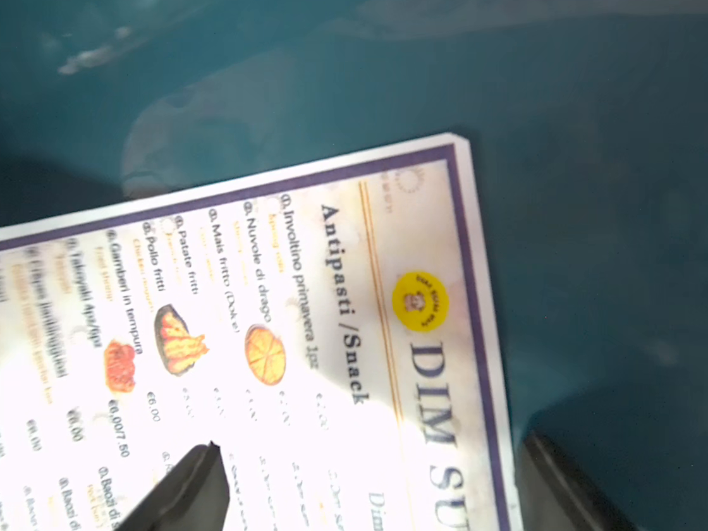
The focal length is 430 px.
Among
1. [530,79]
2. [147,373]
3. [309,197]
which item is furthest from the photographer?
[147,373]

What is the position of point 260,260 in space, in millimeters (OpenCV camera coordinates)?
(-24, -2, 111)

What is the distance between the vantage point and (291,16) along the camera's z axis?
97 mm

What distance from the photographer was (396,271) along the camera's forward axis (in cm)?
9.9

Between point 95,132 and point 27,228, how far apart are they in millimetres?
35

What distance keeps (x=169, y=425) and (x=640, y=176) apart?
13.2 cm

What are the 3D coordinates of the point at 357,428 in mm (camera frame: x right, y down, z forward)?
(1, 37, 110)

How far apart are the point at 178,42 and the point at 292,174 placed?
0.047 m

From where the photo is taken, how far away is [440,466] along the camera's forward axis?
10.4cm

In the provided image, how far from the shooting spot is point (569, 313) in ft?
0.287

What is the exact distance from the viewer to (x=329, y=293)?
0.106 metres

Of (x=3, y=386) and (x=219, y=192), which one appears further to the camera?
(x=3, y=386)

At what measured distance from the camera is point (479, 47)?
0.271 ft

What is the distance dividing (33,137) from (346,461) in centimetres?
13.3

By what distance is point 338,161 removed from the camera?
9.9 cm

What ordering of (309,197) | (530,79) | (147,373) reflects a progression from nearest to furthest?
(530,79) → (309,197) → (147,373)

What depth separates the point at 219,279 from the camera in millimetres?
116

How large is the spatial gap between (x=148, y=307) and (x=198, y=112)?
2.10 inches

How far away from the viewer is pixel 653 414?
8.5cm

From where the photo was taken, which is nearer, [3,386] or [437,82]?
[437,82]

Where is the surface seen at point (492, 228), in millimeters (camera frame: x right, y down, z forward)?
(30, -8, 90)

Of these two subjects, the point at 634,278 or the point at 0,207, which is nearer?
the point at 634,278
